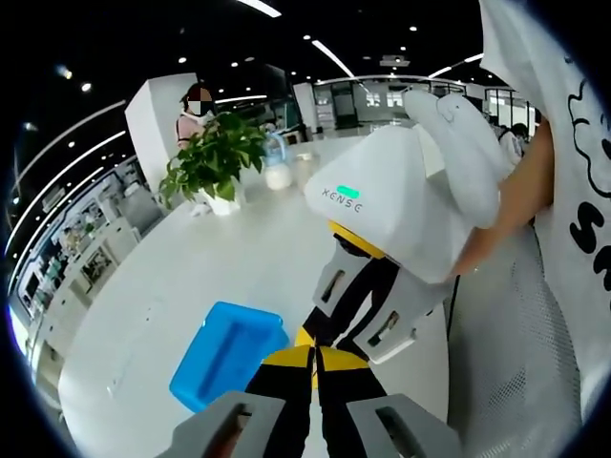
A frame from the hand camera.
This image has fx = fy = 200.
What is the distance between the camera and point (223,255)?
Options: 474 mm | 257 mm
474 mm
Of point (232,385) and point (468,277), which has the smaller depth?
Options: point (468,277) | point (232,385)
point (232,385)
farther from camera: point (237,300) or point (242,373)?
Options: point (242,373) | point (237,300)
point (237,300)
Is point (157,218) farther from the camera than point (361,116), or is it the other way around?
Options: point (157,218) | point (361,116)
point (361,116)
